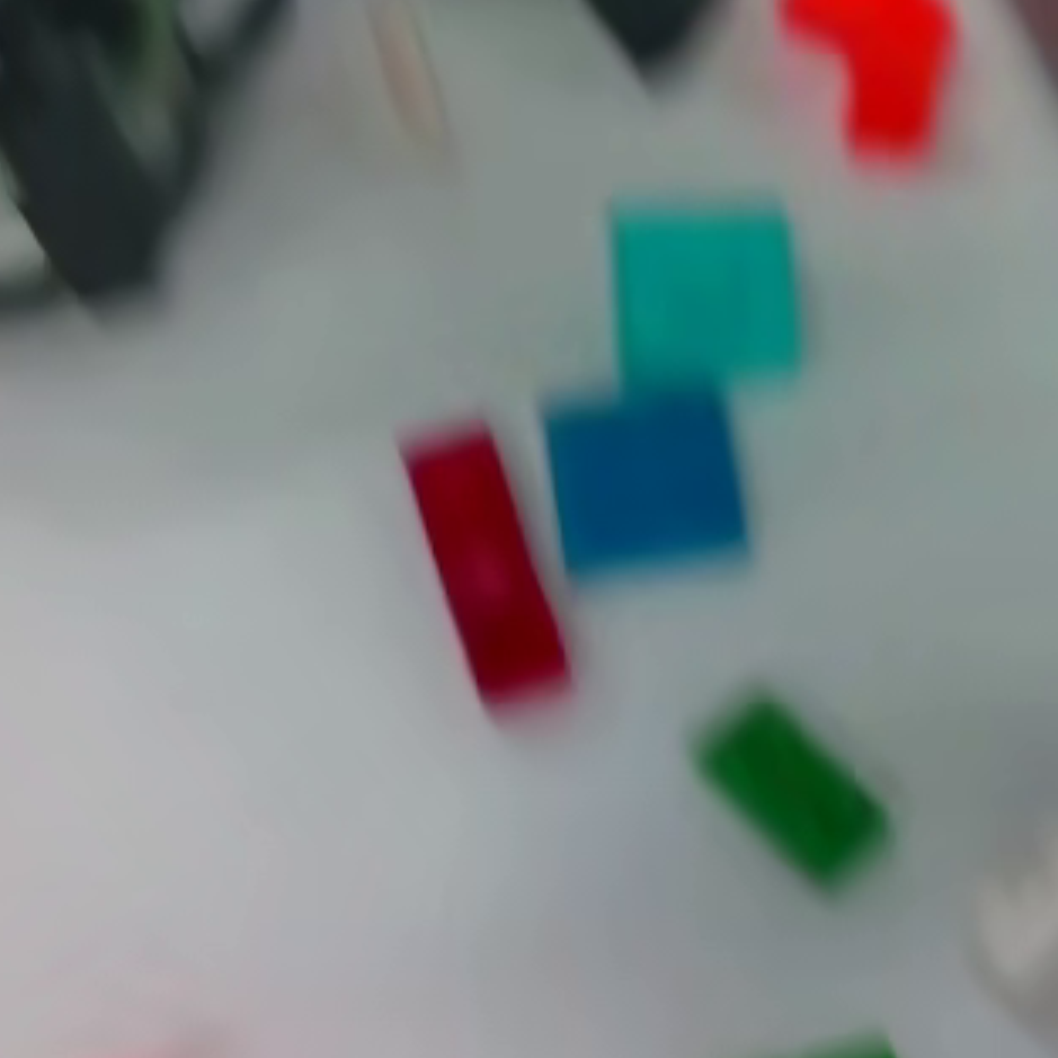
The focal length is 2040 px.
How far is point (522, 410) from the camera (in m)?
0.363
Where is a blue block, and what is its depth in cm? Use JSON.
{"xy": [643, 468], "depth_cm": 35.0}
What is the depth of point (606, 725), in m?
0.338
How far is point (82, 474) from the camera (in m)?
0.355
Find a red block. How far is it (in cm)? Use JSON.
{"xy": [464, 498], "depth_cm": 34.3}
